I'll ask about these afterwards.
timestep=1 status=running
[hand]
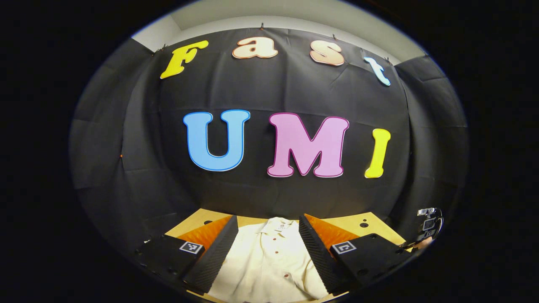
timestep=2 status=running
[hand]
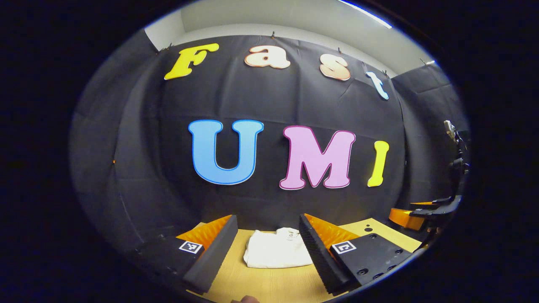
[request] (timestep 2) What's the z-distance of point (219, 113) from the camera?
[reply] 51.7 centimeters or so.
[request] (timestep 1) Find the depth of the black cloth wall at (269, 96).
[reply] It's about 53.3 centimeters away.
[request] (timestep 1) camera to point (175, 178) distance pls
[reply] Its depth is about 66.8 centimeters.
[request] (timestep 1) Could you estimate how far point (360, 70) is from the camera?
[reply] I'd say 44.7 centimeters.
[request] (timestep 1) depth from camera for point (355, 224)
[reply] About 53.7 centimeters.
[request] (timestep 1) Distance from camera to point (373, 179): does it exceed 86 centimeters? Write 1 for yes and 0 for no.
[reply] 0
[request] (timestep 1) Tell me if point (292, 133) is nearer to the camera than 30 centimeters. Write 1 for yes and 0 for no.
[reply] 0
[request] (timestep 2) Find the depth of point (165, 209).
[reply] Depth: 53.9 centimeters.
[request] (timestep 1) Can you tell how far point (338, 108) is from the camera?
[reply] Somewhere near 51.4 centimeters.
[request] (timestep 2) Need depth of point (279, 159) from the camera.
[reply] It's about 54.6 centimeters away.
